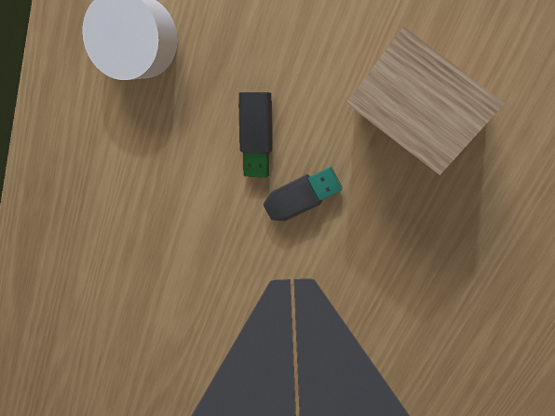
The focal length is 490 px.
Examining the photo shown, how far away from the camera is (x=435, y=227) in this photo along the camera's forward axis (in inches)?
8.88

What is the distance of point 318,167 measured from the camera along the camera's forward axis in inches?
9.10

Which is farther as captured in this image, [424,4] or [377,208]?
[377,208]

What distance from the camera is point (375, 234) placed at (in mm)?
234

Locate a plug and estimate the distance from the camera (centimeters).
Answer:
(302, 194), 22.8 centimeters

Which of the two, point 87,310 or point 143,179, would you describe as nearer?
point 143,179

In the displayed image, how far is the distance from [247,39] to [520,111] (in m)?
0.123

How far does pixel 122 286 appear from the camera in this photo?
281 mm

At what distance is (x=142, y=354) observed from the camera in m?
0.292

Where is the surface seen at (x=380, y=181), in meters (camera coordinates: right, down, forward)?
(0.048, -0.013, 0.226)

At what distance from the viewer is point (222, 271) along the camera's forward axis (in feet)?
0.858

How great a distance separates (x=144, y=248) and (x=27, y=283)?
0.088 m

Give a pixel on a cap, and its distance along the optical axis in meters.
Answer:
(128, 35), 0.216 meters

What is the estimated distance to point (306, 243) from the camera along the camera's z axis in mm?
244

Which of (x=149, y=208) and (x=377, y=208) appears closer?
(x=377, y=208)

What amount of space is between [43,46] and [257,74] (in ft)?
0.377

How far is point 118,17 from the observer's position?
21.4 cm

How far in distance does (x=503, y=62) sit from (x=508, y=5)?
22mm

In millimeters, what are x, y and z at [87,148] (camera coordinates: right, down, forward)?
(-101, -32, 260)

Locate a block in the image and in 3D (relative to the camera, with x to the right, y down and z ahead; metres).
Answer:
(424, 101), at (0.053, -0.039, 0.176)
